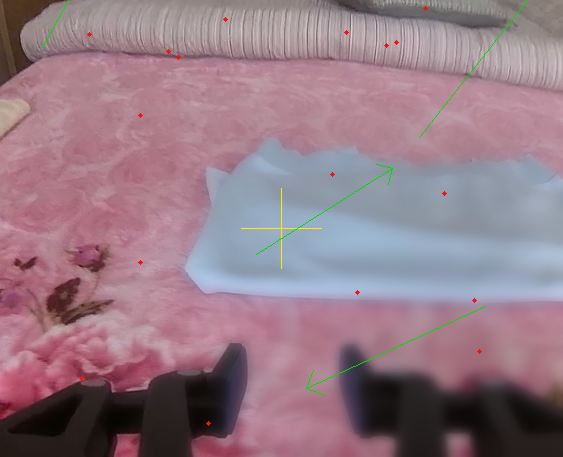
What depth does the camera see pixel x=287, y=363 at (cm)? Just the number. 31.8
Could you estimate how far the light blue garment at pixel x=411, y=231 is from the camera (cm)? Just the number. 40.4
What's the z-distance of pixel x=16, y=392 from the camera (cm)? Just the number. 28.1
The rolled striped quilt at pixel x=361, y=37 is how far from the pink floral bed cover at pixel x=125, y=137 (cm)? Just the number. 52.5
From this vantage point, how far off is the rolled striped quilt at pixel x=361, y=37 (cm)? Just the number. 84.8
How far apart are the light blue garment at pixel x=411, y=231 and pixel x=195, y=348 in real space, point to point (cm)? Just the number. 22.4
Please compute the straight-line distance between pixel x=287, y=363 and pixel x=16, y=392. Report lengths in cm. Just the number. 21.8
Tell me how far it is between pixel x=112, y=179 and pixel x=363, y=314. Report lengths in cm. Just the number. 36.5
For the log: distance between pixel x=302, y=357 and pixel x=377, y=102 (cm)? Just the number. 54.7
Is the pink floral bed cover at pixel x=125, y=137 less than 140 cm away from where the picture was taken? yes
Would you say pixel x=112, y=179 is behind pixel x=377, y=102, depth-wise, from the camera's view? no
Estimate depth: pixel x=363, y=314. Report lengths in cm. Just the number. 35.5
